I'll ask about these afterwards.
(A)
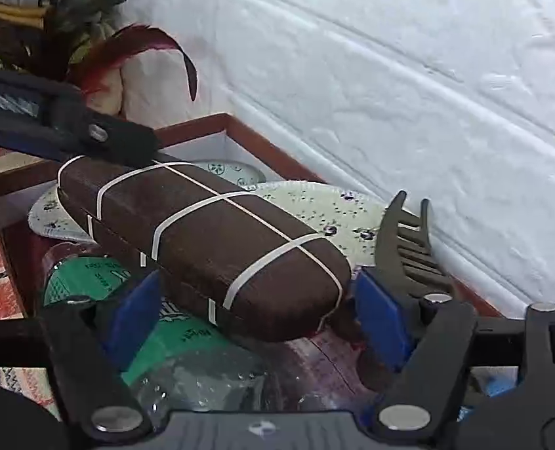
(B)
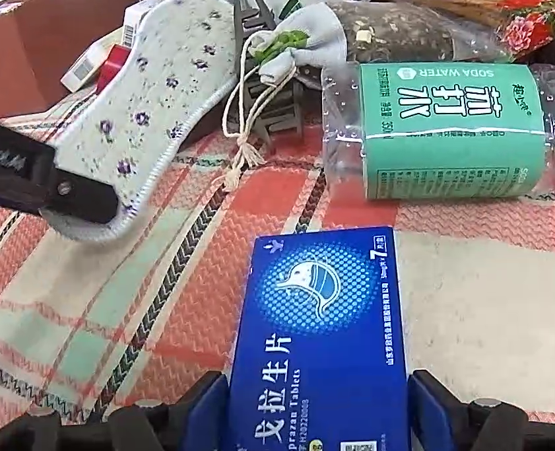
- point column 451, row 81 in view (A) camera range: 0.203m
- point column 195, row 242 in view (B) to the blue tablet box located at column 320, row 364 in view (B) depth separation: 0.108m
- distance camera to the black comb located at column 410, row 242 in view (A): 0.230m
